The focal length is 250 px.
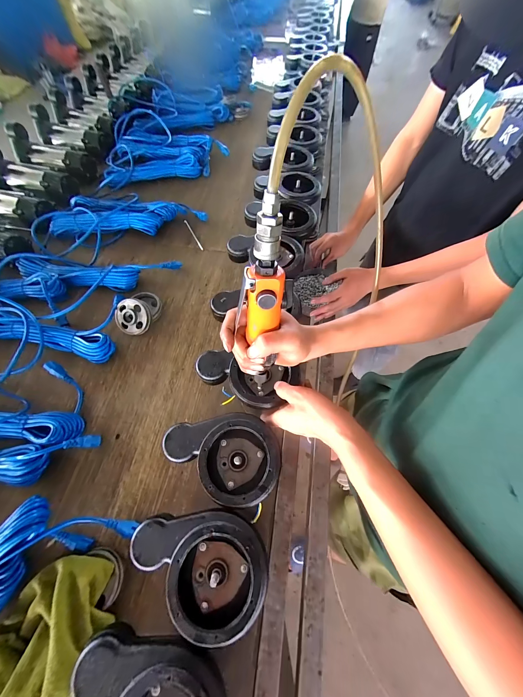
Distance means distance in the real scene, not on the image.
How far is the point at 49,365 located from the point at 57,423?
5.77 inches

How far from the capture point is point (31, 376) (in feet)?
1.969

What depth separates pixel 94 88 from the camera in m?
1.156

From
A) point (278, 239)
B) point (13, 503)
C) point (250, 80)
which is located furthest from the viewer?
point (250, 80)

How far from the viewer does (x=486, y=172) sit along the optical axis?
0.464 metres

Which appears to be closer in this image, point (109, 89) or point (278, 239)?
point (278, 239)

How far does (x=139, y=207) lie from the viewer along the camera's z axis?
2.731ft

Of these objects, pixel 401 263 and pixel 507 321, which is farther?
pixel 401 263

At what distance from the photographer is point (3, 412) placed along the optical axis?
532 millimetres

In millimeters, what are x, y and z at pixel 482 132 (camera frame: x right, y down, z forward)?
(394, -384, 439)

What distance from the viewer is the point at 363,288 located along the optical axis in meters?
0.606

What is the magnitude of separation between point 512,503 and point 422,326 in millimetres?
208

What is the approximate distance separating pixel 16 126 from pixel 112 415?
1.106 meters

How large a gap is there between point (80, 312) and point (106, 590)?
0.624 meters

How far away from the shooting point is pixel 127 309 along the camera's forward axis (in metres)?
0.619

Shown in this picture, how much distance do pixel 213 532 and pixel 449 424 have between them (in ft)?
0.982

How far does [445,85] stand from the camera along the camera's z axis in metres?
0.504

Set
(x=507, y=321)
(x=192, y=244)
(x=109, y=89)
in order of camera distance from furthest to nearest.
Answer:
(x=109, y=89) → (x=192, y=244) → (x=507, y=321)

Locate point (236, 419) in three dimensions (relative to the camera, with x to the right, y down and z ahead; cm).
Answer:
(-3.7, 10.6, 37.0)

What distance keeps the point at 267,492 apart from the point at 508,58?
2.535 feet

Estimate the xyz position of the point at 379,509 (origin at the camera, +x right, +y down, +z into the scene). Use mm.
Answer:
(120, 163, 250)

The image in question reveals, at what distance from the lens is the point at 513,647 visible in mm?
173

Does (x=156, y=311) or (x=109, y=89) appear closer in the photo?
(x=156, y=311)
